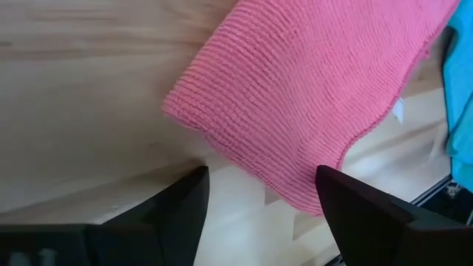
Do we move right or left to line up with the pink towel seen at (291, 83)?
right
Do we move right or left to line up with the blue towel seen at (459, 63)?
right
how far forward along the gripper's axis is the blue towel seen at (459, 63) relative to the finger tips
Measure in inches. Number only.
4.1
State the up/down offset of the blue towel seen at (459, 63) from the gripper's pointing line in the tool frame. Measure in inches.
up by 1.8
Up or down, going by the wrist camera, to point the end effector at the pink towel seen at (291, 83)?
up
